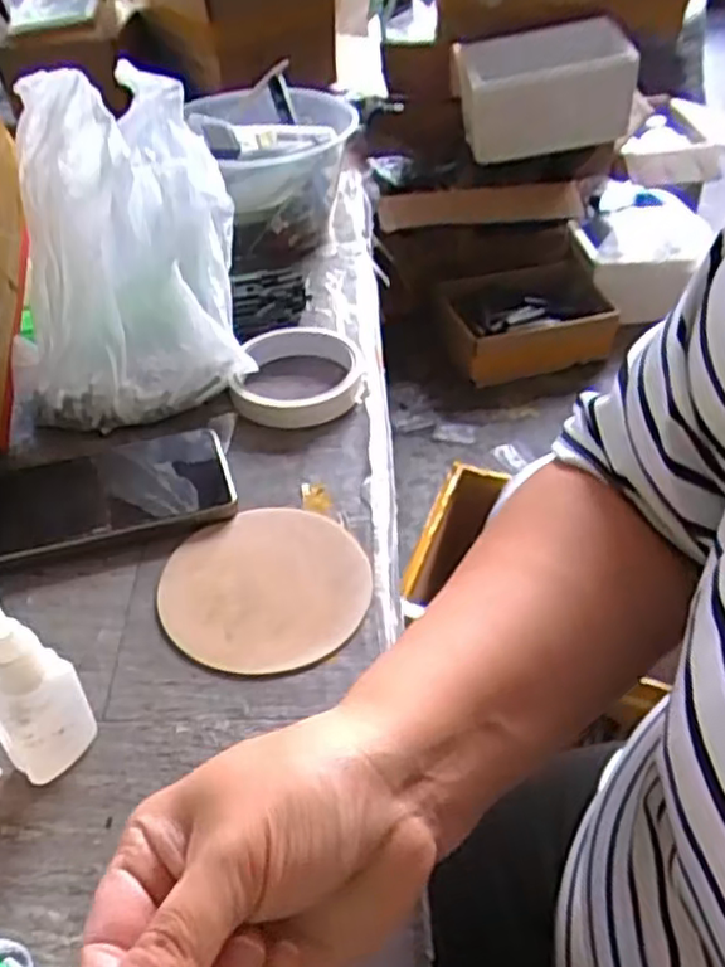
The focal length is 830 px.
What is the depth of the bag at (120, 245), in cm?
53.8
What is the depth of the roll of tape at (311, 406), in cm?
54.9
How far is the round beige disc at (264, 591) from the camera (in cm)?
43.3
